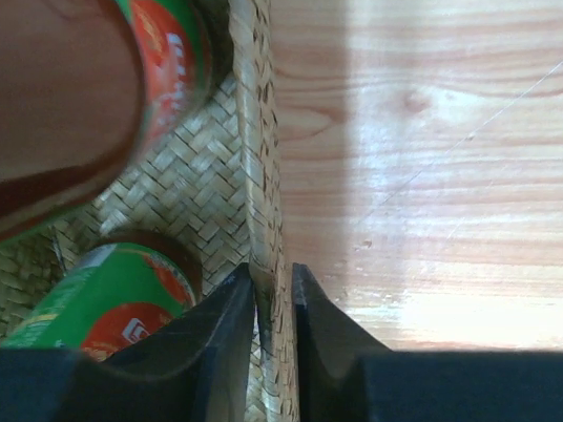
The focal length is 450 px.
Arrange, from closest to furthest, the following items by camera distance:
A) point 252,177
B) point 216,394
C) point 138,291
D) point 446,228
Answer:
point 216,394 < point 252,177 < point 138,291 < point 446,228

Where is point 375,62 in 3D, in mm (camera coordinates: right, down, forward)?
(33, -53, 160)

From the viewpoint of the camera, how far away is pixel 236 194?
18.2 cm

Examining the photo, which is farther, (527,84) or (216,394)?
(527,84)

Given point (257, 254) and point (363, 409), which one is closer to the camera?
point (363, 409)

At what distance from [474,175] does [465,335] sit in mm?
76

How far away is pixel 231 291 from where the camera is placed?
114 mm

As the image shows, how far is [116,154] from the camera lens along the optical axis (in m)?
0.099

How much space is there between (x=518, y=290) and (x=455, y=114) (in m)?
0.083

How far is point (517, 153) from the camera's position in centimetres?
16.8

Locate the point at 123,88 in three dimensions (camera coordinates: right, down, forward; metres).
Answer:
(-0.033, -0.025, 0.094)

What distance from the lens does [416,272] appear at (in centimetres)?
19.1

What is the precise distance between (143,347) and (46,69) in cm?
4.9

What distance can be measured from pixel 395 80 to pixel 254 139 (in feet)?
0.242

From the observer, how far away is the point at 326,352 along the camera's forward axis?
0.250ft

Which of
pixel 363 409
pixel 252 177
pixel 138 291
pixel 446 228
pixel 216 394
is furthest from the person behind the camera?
pixel 446 228

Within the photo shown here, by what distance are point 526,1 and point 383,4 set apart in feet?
0.155

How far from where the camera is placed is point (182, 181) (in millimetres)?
182

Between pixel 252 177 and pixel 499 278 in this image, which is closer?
pixel 252 177

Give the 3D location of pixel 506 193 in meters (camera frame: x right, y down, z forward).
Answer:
(0.088, -0.007, 0.174)

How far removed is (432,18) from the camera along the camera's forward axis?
0.501 feet

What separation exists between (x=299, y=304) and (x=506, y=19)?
0.122 metres

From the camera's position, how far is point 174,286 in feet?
0.553
